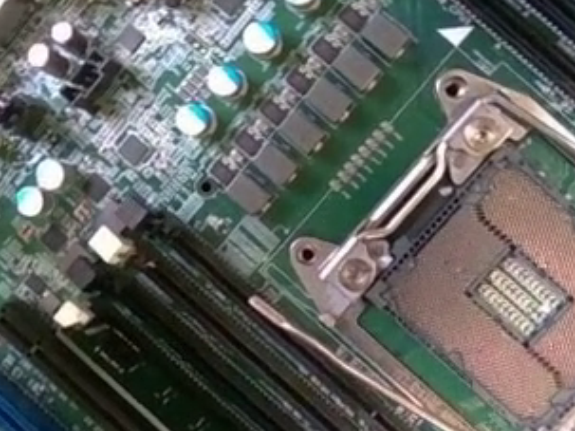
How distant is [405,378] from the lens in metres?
0.19

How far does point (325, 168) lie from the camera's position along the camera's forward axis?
0.646 feet

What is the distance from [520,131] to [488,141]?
1.0cm

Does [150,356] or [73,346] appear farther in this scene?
[150,356]

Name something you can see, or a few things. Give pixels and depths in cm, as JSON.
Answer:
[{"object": "empty processor socket", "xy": [517, 295], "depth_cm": 19.1}]

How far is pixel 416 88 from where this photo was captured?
194 millimetres

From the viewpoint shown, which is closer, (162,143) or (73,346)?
(73,346)

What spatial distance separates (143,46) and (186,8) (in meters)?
0.01

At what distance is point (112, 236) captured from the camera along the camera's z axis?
0.18m

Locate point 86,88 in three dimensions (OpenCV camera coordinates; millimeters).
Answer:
(-52, -33, 196)

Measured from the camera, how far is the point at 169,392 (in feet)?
0.62

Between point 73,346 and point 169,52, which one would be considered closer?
point 73,346

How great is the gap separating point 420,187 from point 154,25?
8.2 cm

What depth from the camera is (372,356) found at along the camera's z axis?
0.642 ft

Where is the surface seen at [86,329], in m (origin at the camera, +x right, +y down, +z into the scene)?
(-0.050, 0.029, 0.183)

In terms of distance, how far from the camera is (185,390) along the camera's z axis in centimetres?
19.5

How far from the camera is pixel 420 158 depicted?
192 millimetres

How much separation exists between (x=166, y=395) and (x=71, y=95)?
8.1 centimetres
